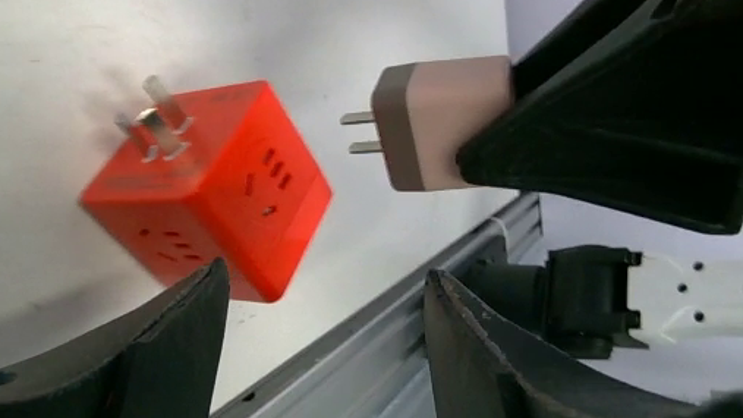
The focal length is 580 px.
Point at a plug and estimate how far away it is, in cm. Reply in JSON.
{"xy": [211, 176], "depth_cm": 18.0}
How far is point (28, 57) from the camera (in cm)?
19.0
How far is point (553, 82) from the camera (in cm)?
16.1
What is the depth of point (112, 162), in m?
0.213
